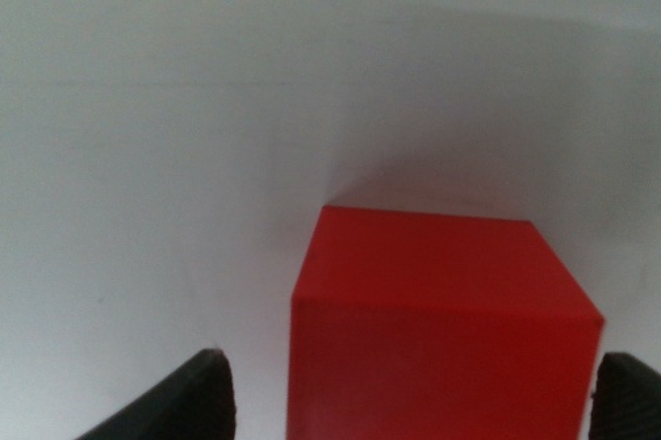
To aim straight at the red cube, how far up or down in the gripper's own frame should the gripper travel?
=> Up 2.6 cm
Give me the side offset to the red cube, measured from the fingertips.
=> Right 0.5 cm
